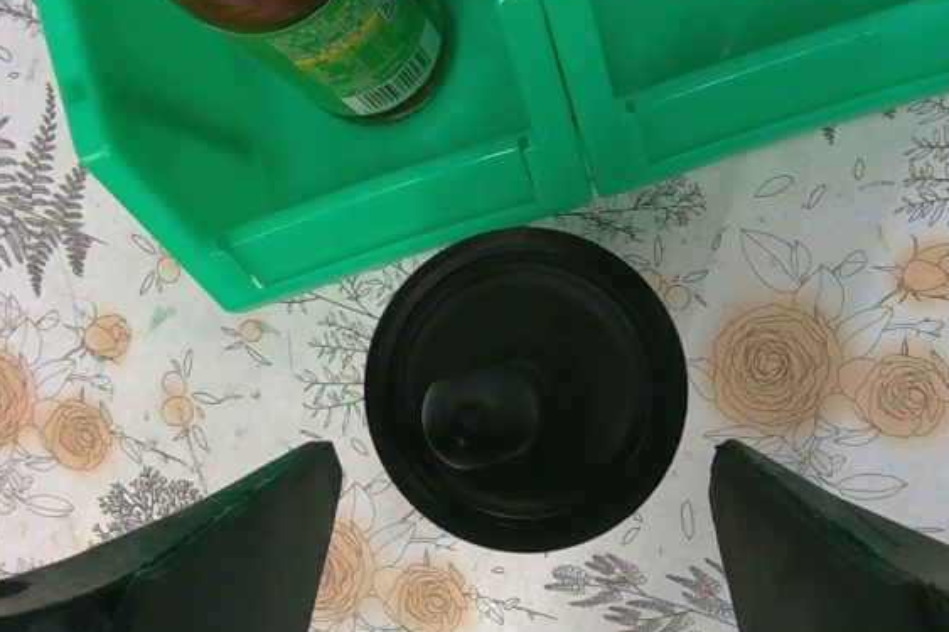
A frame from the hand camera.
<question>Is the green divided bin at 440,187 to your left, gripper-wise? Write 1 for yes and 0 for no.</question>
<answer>1</answer>
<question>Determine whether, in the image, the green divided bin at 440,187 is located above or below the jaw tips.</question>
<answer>The green divided bin at 440,187 appears above the jaw tips in the image.</answer>
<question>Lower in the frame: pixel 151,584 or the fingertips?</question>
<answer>Pixel 151,584 is lower in the frame.</answer>
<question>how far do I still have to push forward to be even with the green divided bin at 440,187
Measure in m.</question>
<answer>0.088 m along the approach axis.</answer>
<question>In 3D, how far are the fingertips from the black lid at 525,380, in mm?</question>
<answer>Approximately 48 mm.</answer>
